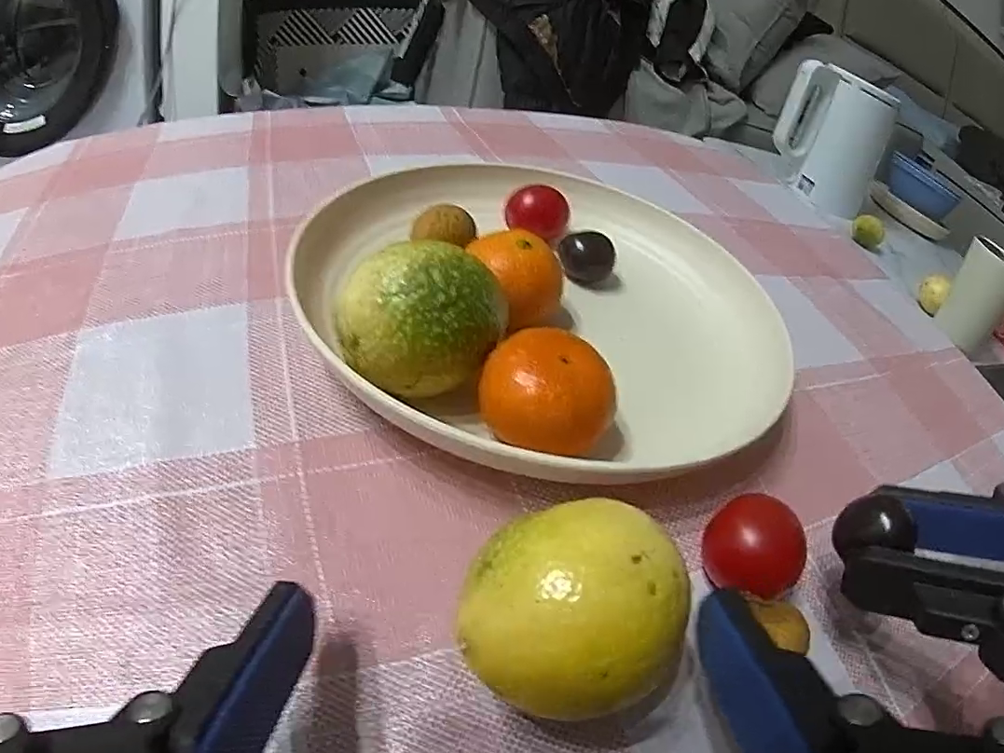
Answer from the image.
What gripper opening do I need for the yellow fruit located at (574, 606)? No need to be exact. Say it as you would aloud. Forty-six millimetres.
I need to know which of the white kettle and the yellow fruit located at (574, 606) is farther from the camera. The white kettle.
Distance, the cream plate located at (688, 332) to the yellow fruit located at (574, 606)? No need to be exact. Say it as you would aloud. One hundred seventy-two millimetres.
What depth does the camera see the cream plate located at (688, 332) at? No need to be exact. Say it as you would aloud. Two hundred thirty-seven millimetres.
